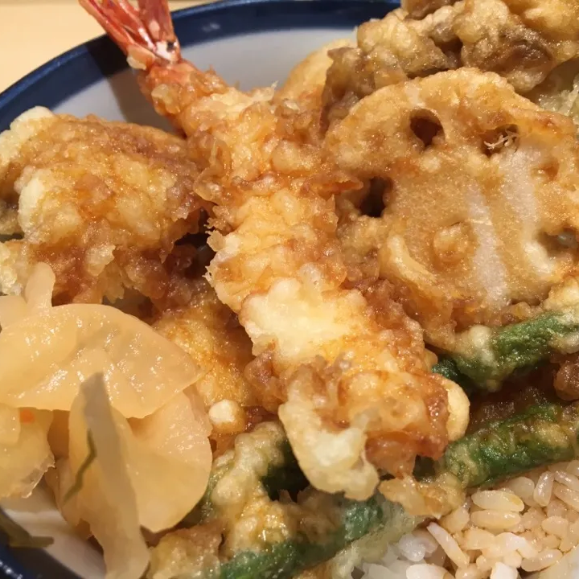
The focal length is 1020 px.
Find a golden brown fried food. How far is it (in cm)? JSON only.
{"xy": [471, 196], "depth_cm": 21.3}
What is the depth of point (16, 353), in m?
0.188
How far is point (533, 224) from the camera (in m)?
0.212
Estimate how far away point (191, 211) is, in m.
0.224
